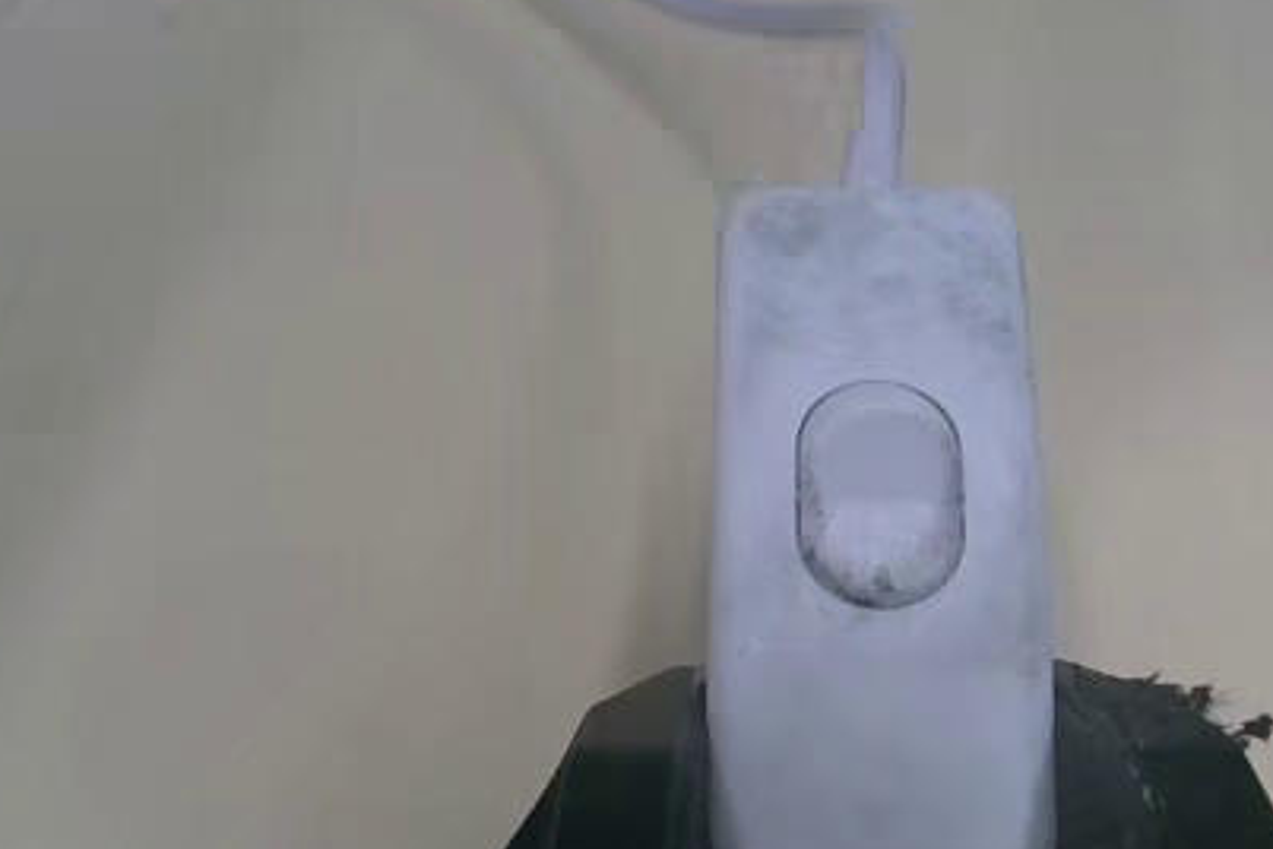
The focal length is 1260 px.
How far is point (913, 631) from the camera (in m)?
0.081
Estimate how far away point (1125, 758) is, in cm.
7.3
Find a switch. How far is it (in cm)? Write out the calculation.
Location: (881, 581)
Edges: (796, 495), (964, 495)
Apparent size = 964 - 796 = 168 px
Physical size ≈ 1.1 cm
Distance = focal length * physical size / apparent size = 1260 * 1.1 / 168 = 8.2 cm
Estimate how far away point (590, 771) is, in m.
0.076
